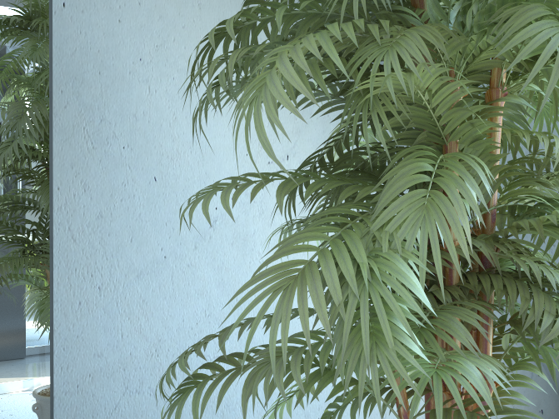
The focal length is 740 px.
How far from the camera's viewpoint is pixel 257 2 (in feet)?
4.41

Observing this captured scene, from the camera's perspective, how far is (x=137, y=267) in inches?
81.8

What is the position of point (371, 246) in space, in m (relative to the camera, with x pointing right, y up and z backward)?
(0.12, -0.05, -0.98)

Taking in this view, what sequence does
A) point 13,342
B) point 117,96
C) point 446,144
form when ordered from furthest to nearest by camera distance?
point 117,96
point 13,342
point 446,144

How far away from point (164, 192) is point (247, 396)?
107cm

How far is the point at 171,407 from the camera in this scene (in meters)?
1.21

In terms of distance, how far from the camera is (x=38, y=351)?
6.39 feet

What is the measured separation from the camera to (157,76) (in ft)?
6.93

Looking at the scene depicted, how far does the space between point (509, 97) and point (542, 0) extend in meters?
0.21

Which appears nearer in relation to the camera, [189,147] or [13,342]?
[13,342]

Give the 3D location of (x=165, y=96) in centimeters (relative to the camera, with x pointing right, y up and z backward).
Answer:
(-33, 33, -213)

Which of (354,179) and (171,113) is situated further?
(171,113)

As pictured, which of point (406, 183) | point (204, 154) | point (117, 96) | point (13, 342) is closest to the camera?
point (406, 183)

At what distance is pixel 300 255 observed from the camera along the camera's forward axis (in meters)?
2.38

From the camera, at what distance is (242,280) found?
226 centimetres

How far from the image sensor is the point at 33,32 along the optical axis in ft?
6.36

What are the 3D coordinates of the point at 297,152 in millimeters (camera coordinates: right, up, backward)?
(59, 186, -2379)

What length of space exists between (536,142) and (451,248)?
1.72 ft

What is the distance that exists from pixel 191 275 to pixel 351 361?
4.35ft

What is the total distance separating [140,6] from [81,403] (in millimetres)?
1105

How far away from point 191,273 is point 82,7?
0.80m

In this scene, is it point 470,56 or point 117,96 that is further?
point 117,96

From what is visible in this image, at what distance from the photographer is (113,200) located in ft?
6.70
